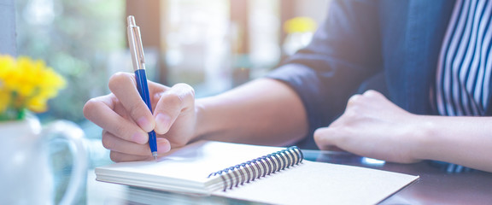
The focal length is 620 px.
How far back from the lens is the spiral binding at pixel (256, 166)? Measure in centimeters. 52.7 cm
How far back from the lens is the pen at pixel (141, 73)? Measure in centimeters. 59.0 cm
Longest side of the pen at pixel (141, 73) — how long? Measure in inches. 5.4 in
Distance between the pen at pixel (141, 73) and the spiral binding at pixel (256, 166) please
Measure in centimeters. 14.9 cm
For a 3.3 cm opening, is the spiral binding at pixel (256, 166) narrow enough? yes
